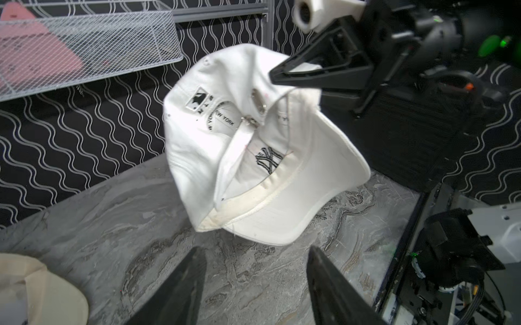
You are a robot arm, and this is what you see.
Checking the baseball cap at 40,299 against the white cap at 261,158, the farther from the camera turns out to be the baseball cap.
